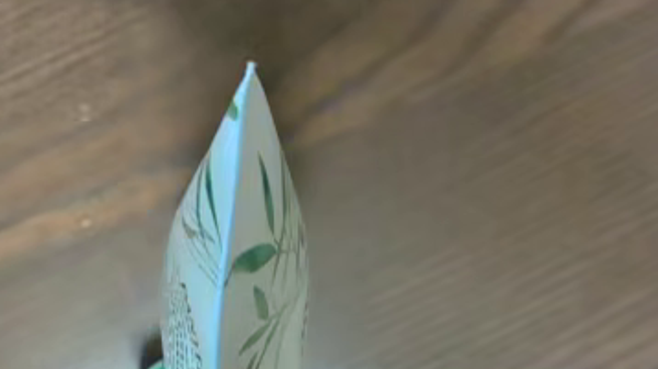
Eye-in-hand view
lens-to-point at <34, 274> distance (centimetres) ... 25.9
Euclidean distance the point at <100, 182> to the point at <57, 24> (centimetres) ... 7.6
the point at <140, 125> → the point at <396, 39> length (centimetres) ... 12.3
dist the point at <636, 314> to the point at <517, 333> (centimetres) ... 5.4
